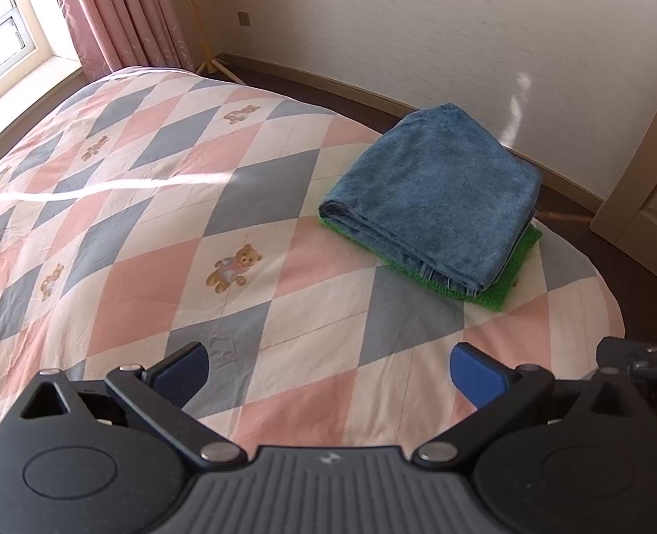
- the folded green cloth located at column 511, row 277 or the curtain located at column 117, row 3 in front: the folded green cloth
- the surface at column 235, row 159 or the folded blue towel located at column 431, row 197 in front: the folded blue towel located at column 431, row 197
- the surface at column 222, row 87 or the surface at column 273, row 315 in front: the surface at column 273, row 315
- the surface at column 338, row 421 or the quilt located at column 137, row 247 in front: the surface at column 338, row 421
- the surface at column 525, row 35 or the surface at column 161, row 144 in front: the surface at column 161, row 144
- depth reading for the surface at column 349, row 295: 45.4 cm
